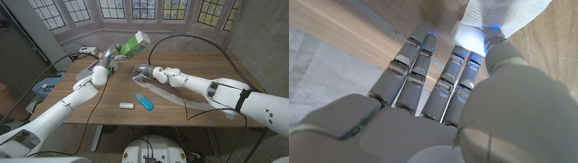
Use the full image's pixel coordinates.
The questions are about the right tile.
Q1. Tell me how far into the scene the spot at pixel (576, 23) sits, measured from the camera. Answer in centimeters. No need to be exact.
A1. About 11 cm

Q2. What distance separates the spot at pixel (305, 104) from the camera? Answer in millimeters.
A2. About 329 mm

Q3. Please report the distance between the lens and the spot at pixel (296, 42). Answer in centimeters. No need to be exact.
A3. About 32 cm

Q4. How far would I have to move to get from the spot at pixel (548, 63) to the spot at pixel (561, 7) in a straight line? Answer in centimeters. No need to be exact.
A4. About 9 cm

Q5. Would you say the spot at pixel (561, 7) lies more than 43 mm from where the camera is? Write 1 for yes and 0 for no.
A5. 1

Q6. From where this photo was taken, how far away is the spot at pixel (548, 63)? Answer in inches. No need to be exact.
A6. About 7 in

